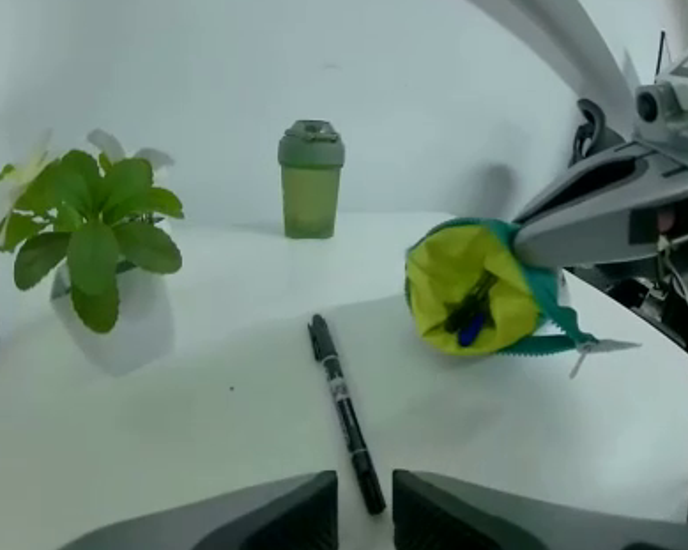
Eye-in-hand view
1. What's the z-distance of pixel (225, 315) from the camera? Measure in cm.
21 centimetres or so.
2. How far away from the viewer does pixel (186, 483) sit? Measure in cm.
Roughly 9 centimetres from the viewpoint.
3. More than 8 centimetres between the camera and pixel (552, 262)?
Yes
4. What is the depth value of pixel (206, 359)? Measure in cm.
It's about 16 centimetres away.
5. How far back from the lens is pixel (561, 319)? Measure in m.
Its depth is about 0.12 metres.
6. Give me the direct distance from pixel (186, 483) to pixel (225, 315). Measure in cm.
roughly 14 centimetres
